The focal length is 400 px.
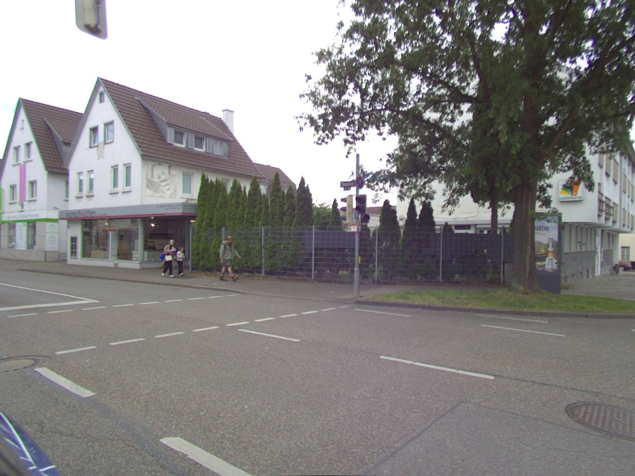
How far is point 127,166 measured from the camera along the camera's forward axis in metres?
23.5

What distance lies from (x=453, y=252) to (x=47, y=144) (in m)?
31.9

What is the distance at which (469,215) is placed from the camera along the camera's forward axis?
23.4 m

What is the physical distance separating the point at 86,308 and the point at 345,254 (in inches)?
359

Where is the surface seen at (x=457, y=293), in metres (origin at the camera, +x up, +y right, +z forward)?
(-1.60, 4.16, 11.66)

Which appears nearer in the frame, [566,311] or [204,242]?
[566,311]

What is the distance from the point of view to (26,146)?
107ft

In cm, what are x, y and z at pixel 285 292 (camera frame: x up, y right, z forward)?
(-176, -105, 1308)

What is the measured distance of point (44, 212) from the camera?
30.2 meters

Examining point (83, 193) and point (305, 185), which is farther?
point (83, 193)

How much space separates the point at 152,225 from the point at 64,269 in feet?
19.7

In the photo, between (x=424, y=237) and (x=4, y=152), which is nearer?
(x=424, y=237)

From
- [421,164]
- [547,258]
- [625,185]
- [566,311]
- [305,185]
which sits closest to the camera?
[566,311]

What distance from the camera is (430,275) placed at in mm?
15111

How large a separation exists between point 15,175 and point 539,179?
39.2m

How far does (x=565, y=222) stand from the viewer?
33.9ft

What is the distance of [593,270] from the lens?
2850 centimetres

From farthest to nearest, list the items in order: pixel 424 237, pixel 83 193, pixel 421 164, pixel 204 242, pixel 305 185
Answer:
pixel 83 193 → pixel 204 242 → pixel 305 185 → pixel 424 237 → pixel 421 164

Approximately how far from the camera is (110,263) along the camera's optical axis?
79.4 feet

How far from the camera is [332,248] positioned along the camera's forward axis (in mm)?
15498

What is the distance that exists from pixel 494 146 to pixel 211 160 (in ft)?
66.2

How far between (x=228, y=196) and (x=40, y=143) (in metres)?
21.4

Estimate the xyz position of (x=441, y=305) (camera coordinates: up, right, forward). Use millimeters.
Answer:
(-1669, 3153, 9982)
